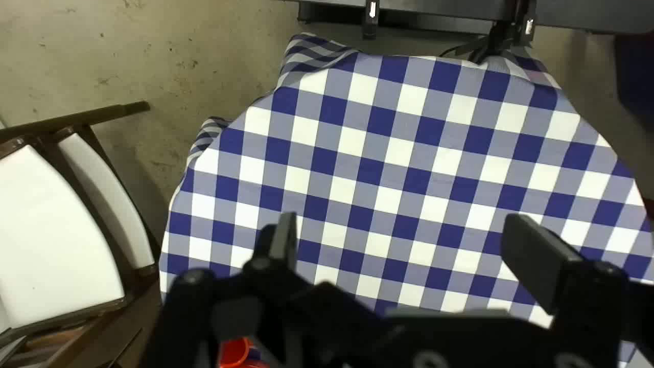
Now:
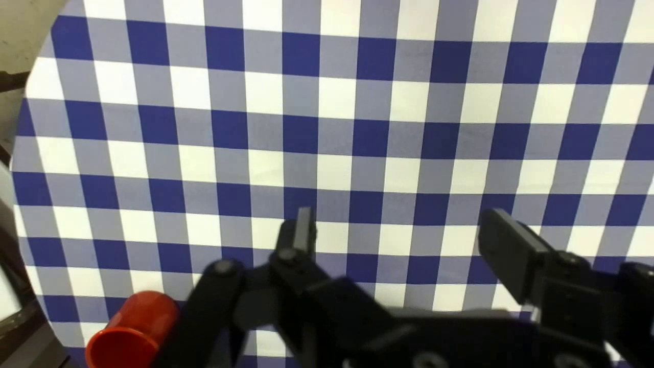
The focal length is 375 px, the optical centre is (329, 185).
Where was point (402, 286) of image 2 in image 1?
hidden
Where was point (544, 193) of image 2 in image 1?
hidden
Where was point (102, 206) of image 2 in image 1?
[226, 199]
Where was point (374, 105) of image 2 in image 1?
[420, 162]
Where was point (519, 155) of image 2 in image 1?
hidden
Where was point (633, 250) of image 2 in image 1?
hidden
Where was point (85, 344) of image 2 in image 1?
hidden
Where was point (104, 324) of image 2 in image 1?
hidden
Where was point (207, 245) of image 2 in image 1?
hidden
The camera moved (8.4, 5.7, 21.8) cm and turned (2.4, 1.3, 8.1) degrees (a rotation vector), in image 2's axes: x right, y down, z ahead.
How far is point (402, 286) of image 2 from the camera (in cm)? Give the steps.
Match in image 1: hidden, so can't triangulate
Depth ≈ 50.5 cm
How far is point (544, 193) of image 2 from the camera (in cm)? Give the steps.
Match in image 1: hidden, so can't triangulate
Depth ≈ 46.1 cm
